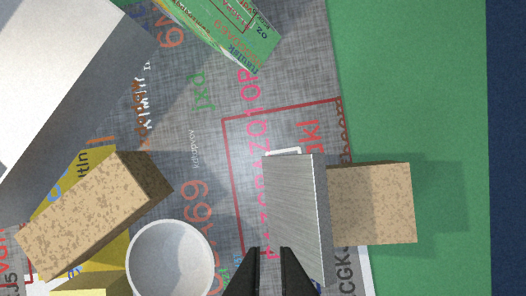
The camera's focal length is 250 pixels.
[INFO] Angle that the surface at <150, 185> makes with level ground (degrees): 90
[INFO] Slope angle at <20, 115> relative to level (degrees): 0
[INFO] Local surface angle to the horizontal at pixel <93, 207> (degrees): 0
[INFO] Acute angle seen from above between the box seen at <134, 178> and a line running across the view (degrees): 38
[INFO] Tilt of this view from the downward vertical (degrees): 6
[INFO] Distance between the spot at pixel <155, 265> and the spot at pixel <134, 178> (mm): 94
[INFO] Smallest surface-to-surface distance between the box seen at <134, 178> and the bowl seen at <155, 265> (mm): 13
